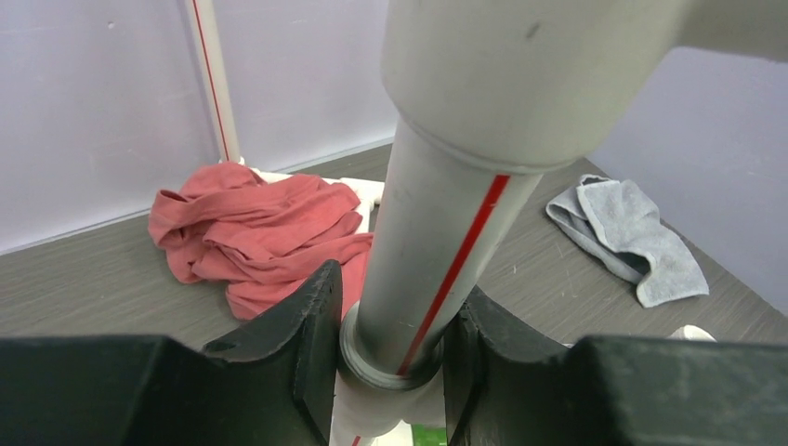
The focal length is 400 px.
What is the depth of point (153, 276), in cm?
47.3
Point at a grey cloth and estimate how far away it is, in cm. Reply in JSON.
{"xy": [627, 237], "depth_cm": 59.0}
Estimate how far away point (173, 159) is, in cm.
52.4
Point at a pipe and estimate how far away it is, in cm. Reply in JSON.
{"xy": [422, 252], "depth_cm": 7.7}
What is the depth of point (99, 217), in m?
0.514
